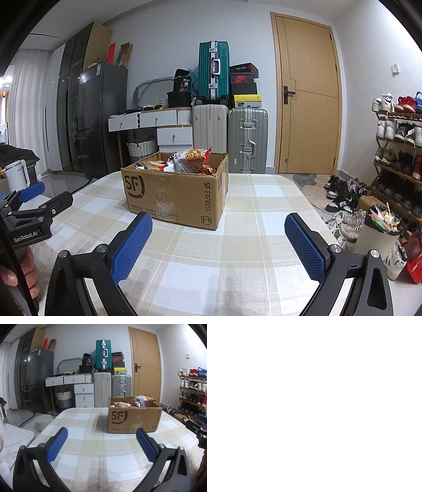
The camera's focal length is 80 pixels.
Q1. Checking: how far is the brown SF Express cardboard box seen at (133, 419) from my camera right now?
A1. 1.0 feet

Q2. Is the spot at pixel (146, 383) set back farther from the camera than the spot at pixel (165, 442)?
A2. yes

Q3. Guess how far the checked tablecloth seen at (90, 453) is from the lens.
A3. 0.8 feet

Q4. So how far is the brown SF Express cardboard box seen at (133, 419) from the spot at pixel (96, 407)?
A4. 4.6 feet

Q5. Is it the spot at pixel (151, 364) or the spot at pixel (62, 403) that's farther from the camera?
A5. the spot at pixel (151, 364)

Q6. Estimate the true distance between the spot at pixel (146, 383) and the checked tablecloth seen at (90, 453).
A6. 8.9 feet

Q7. Range to the spot at pixel (96, 407)?
A7. 5.5 feet

Q8. is the spot at pixel (42, 368) closer than 10 feet to the camera
A8. yes

